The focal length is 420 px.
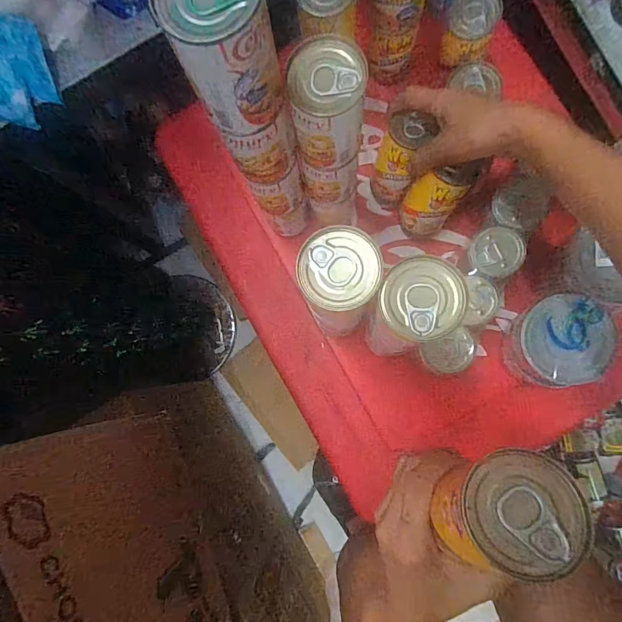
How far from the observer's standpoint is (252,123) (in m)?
0.262

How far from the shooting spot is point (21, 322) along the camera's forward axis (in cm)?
39.7

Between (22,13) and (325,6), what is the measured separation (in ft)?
0.992

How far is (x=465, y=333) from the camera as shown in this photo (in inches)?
15.89

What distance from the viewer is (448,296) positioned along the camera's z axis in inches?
10.15

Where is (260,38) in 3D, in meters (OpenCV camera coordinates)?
(-0.025, -0.134, 0.212)

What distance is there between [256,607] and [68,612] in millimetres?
393

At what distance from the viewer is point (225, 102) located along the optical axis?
0.241 meters

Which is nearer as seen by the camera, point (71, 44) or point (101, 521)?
point (101, 521)

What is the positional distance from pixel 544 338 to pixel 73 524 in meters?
0.447

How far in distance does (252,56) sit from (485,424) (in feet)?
1.395

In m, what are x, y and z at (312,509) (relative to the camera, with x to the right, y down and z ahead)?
(0.003, 0.454, 0.931)

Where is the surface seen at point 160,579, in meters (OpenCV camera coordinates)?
(-0.147, 0.263, 0.394)

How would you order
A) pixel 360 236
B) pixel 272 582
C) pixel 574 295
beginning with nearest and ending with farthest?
pixel 360 236 → pixel 574 295 → pixel 272 582

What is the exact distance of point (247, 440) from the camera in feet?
3.228

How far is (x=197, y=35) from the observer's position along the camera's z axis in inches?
7.89

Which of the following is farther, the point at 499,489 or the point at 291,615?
the point at 291,615

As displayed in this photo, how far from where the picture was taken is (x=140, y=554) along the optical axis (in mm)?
387

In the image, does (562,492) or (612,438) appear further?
(612,438)

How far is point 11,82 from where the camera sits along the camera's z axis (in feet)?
1.457

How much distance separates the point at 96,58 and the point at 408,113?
1.190ft

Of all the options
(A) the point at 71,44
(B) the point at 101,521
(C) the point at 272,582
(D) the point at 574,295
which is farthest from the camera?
(C) the point at 272,582

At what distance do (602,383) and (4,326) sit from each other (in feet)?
1.980
